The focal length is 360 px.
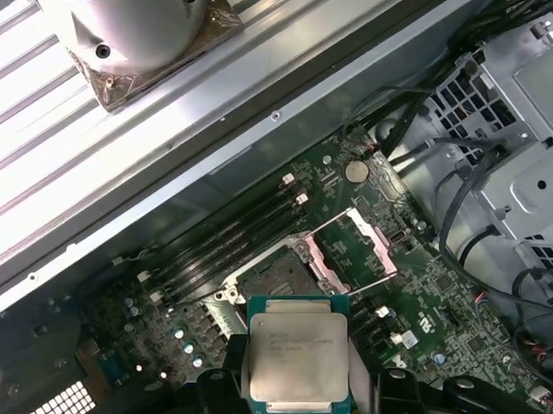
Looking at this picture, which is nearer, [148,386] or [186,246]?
[148,386]

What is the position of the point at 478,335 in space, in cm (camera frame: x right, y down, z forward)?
(17.4, 11.1, 30.2)

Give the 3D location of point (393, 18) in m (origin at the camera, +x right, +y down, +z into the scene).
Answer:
(0.057, -0.092, 0.173)

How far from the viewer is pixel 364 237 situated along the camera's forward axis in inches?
12.43

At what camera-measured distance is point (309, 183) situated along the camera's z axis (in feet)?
1.042

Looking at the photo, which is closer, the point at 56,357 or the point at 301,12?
the point at 56,357

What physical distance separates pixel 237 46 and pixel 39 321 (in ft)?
0.948

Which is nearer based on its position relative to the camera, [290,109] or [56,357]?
[290,109]

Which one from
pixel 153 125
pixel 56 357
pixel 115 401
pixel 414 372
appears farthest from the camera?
pixel 153 125

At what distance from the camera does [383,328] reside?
0.294 m

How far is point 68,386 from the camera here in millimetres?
258

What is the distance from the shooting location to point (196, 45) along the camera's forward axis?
34.3 centimetres

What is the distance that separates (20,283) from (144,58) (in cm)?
23.6

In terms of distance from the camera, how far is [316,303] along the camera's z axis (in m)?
0.161

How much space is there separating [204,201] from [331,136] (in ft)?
0.428

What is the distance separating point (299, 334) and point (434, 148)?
25.0 cm

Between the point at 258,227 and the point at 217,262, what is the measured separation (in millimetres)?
47

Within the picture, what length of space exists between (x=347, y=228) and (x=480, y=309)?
13.5 cm

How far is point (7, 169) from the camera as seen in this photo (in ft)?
1.151

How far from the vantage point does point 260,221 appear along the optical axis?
313mm

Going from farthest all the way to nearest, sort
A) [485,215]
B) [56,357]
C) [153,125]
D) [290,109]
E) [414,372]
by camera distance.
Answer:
[153,125] > [485,215] > [414,372] > [56,357] > [290,109]

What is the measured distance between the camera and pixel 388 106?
0.335m

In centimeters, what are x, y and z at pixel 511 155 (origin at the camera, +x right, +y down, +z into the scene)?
(16.2, -3.6, 24.4)
